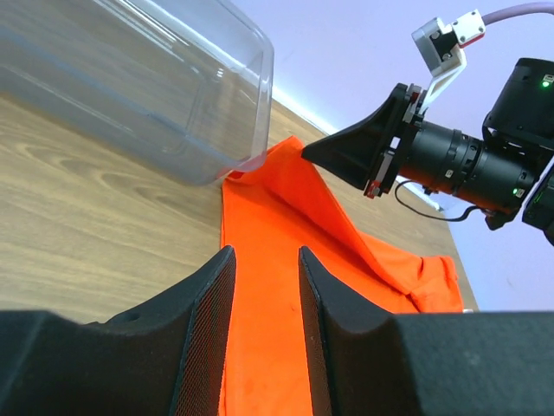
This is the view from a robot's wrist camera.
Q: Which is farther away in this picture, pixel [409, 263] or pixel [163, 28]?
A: pixel [409, 263]
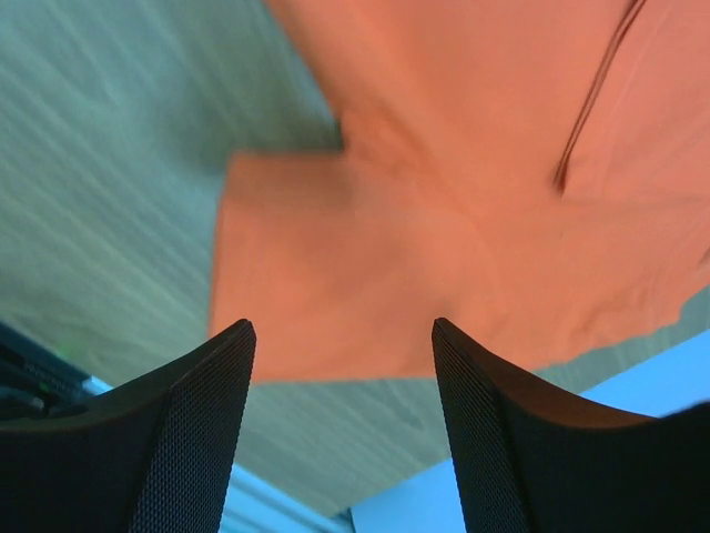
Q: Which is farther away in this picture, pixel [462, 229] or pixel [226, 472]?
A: pixel [462, 229]
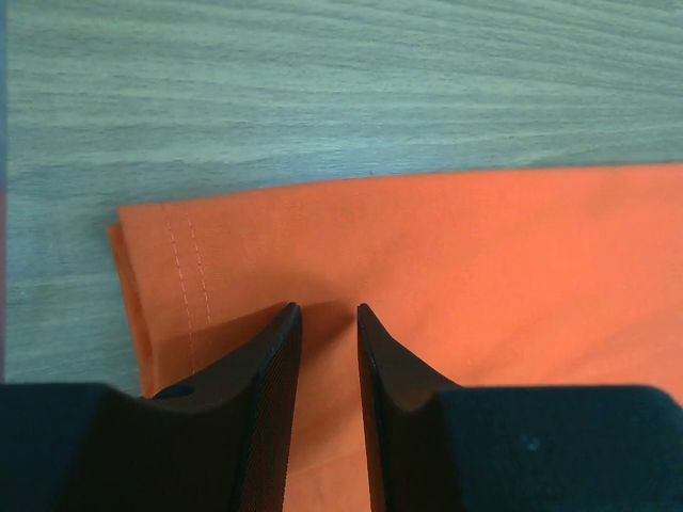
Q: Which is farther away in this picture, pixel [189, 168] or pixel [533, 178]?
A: pixel [533, 178]
